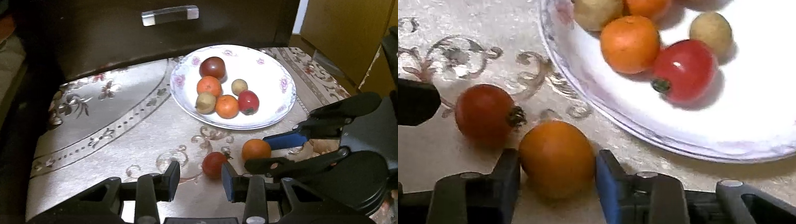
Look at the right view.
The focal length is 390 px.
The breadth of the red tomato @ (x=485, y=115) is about 1 in.
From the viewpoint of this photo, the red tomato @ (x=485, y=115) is 7 in away.
